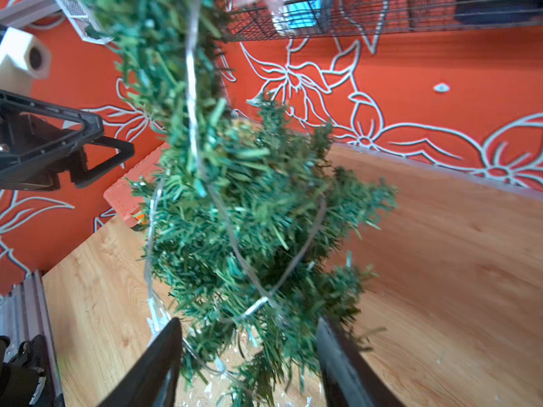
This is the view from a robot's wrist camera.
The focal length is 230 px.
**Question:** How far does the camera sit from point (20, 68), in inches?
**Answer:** I'd estimate 7.3 inches.

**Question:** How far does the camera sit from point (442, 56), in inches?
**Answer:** I'd estimate 15.2 inches.

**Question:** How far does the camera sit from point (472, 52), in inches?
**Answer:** I'd estimate 14.3 inches.

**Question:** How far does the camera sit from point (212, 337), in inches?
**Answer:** I'd estimate 6.0 inches.

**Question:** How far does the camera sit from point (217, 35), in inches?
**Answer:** I'd estimate 3.2 inches.

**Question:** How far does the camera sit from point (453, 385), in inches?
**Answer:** I'd estimate 11.3 inches.

